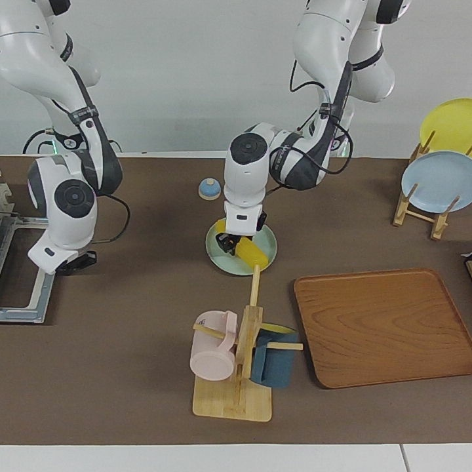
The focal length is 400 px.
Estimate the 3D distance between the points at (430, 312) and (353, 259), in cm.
20.8
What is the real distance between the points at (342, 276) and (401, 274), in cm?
15.2
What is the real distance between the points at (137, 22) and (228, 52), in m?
0.372
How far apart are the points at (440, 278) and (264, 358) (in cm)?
60.6
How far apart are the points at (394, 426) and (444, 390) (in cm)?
14.9
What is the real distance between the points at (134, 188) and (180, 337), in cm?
47.7
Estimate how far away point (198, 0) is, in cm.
146.5
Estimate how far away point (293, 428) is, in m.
0.800
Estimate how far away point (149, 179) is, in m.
1.191
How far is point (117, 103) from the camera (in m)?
1.809
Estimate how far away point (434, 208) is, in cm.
110.5
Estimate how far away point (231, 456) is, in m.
0.773
